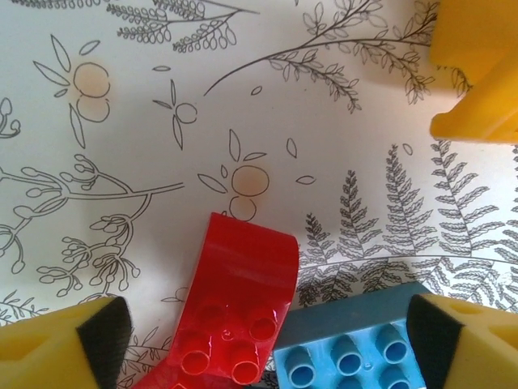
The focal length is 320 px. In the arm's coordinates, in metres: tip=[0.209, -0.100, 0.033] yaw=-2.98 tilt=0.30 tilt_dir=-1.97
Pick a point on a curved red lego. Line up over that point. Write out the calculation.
Curved red lego: at (235, 308)
Where the gripper would land: (265, 302)
Offset right in the image ≈ -0.009 m
Offset up in the image ≈ -0.002 m
Image right, in the arm's axes = (cos(yaw), sin(yaw)) = (cos(-2.98), sin(-2.98)) = (-0.987, -0.161)
Image up, in the arm's axes = (-sin(yaw), cos(yaw)) = (0.161, -0.987)
Move = offset right × image right + offset up × image up = -0.009 × (-0.987, -0.161) + (-0.002) × (0.161, -0.987) = (0.009, 0.003) m
New position = tip + move = (0.209, -0.100) + (0.009, 0.003) = (0.218, -0.097) m
Distance to move = √(0.009² + 0.003²) = 0.009 m
Lined up before the move (within 0.02 m)? 0.009 < 0.02, so yes
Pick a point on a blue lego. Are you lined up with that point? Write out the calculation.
Blue lego: at (357, 344)
Where the gripper would land: (265, 302)
Offset right in the image ≈ 0.032 m
Offset up in the image ≈ -0.019 m
Image right, in the arm's axes = (cos(yaw), sin(yaw)) = (cos(-2.98), sin(-2.98)) = (-0.987, -0.161)
Image up, in the arm's axes = (-sin(yaw), cos(yaw)) = (0.161, -0.987)
Move = offset right × image right + offset up × image up = 0.032 × (-0.987, -0.161) + (-0.019) × (0.161, -0.987) = (-0.035, 0.014) m
New position = tip + move = (0.209, -0.100) + (-0.035, 0.014) = (0.174, -0.086) m
Distance to move = √((-0.035)² + 0.014²) = 0.038 m
Lined up (within 0.02 m)? 0.038 ≥ 0.02, so no
